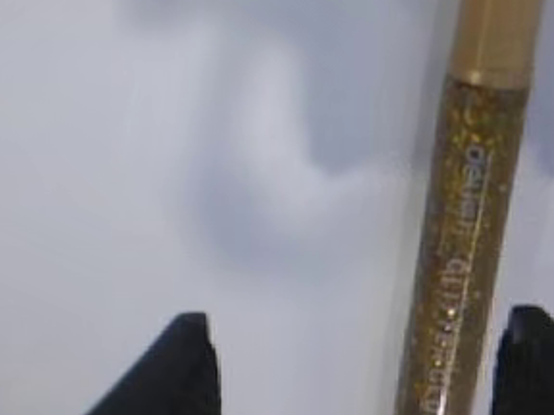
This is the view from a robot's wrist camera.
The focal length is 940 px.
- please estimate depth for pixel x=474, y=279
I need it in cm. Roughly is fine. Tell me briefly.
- Looking through the camera, pixel x=474, y=279 is about 16 cm away.
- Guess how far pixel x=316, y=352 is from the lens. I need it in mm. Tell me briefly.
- From the lens, pixel x=316, y=352 is about 187 mm away.
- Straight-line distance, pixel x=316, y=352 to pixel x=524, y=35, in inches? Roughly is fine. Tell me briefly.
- The straight-line distance between pixel x=316, y=352 and pixel x=524, y=35 is 3 in.
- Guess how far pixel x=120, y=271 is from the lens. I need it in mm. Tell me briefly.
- The depth of pixel x=120, y=271 is 188 mm.
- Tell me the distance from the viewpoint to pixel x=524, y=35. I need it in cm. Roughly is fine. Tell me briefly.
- From the viewpoint of this photo, pixel x=524, y=35 is 15 cm away.
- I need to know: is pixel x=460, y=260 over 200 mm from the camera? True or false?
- False
